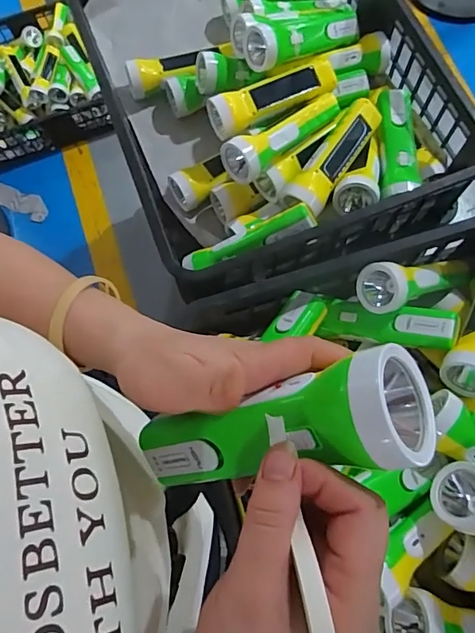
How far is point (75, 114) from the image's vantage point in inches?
57.92

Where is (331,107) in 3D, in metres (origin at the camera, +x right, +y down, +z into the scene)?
(0.123, -0.273, 0.615)

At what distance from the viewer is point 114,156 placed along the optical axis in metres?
1.531

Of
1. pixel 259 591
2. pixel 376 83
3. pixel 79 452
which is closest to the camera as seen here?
pixel 259 591

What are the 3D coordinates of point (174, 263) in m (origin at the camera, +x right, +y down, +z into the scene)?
(-0.069, -0.059, 0.532)

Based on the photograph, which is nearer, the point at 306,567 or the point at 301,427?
the point at 306,567

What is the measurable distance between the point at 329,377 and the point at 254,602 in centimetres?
9.5

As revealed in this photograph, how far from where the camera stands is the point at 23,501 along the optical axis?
0.182 m

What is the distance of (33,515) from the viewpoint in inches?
7.19

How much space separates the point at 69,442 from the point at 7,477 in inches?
1.22

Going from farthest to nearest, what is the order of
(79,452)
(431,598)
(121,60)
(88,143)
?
1. (88,143)
2. (121,60)
3. (431,598)
4. (79,452)

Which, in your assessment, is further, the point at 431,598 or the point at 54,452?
the point at 431,598

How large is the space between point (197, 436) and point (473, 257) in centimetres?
47.6

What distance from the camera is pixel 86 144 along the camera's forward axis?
1.528 meters

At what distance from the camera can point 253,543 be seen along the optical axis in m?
0.192

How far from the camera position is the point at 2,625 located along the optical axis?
163mm

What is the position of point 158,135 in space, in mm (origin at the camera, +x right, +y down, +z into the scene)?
(-120, -277, 731)

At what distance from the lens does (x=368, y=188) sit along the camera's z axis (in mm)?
569

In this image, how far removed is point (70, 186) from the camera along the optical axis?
5.102ft

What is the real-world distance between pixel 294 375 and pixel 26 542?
0.443ft

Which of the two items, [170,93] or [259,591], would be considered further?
[170,93]

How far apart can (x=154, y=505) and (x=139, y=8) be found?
81.9 cm

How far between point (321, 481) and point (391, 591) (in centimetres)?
26.0
